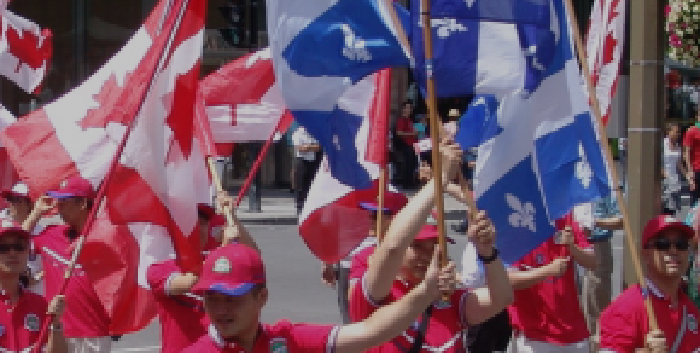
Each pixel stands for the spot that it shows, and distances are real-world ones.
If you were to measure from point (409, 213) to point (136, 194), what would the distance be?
240 centimetres

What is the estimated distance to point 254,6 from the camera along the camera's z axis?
90.8 ft

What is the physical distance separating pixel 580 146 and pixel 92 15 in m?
27.0

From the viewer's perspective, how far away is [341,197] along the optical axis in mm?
8581

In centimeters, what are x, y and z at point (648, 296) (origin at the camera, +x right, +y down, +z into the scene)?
(116, 47, 719)

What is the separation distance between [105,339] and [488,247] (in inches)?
196

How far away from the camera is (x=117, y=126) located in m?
8.37

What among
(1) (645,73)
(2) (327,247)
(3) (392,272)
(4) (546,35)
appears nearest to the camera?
(3) (392,272)

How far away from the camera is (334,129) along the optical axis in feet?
22.2

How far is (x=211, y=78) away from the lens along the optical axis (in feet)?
33.9

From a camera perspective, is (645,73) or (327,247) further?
(645,73)

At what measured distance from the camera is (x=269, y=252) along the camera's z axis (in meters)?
24.4

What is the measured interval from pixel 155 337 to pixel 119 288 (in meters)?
8.67

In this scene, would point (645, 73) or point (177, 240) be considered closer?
point (177, 240)

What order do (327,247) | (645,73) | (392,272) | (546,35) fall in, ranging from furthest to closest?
(645,73), (327,247), (546,35), (392,272)

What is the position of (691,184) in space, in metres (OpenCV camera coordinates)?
(5.58, 0.14, 30.24)

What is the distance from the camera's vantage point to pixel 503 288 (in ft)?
21.8

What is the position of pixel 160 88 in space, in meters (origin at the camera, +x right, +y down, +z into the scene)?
(-0.82, -0.38, 7.91)

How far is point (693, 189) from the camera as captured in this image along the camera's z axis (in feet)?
99.2

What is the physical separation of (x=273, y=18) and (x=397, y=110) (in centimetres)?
2730

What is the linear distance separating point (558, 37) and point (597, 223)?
535 centimetres

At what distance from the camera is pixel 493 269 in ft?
21.7
